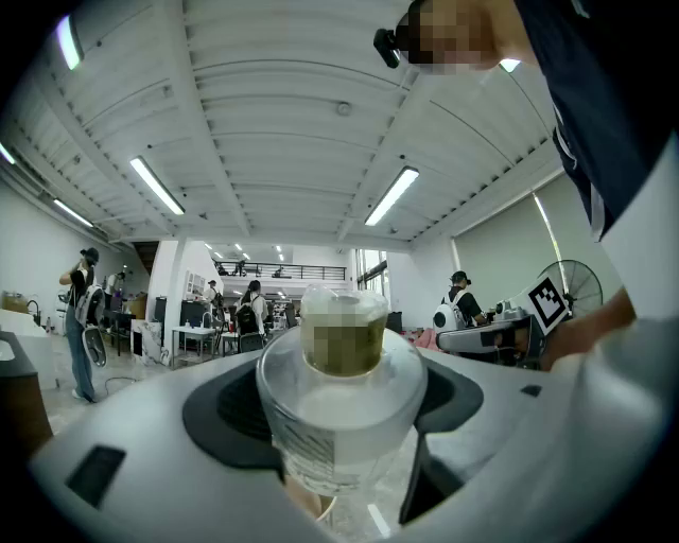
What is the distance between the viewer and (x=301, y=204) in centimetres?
252.9

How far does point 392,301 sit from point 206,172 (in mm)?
5283

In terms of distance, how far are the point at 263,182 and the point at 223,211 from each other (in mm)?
1167

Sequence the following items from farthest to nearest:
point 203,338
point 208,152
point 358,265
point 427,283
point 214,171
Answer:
point 358,265 → point 427,283 → point 203,338 → point 214,171 → point 208,152

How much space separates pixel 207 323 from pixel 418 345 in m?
4.027

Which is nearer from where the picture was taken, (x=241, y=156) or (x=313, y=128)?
(x=313, y=128)

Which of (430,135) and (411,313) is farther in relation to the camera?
(411,313)

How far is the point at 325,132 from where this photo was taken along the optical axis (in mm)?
1352

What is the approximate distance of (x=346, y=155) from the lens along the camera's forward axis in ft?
5.425

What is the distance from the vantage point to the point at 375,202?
252.8cm

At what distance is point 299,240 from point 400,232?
233.2cm

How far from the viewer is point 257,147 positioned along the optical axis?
4.709ft

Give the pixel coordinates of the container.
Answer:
(336,408)

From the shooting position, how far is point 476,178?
1.778 metres

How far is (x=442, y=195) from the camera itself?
7.433 feet

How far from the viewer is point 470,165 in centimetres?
158.4

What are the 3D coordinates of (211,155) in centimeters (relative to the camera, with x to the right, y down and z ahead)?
(-142.2, -130.2, 128.1)

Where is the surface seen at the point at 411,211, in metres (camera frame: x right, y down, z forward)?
(1.368, -1.122, 2.769)
